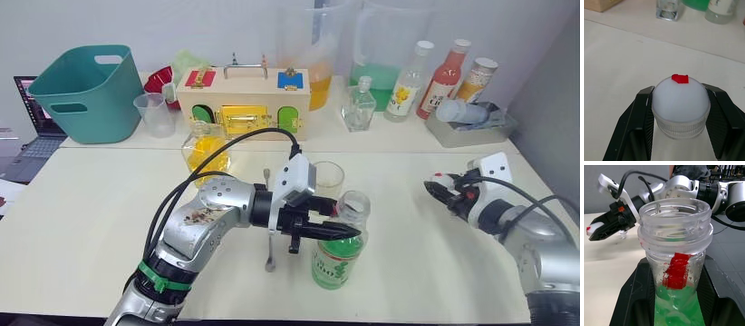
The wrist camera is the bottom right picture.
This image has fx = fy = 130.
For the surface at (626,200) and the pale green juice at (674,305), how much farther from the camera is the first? Along the optical axis, the surface at (626,200) is offset behind the pale green juice at (674,305) by 181 mm.
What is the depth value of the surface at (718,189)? The z-distance from the camera to the surface at (718,189) is 287 mm.
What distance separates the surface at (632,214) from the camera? Relative to the camera, the surface at (632,214) sits at a depth of 273 mm.
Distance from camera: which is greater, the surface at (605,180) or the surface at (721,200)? Comparing how far the surface at (605,180) and the surface at (721,200) are from the camera, the farther is the surface at (721,200).
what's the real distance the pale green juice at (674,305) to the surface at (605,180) A straight line from the pale green juice at (674,305) to the surface at (605,180) would be 243 mm long.
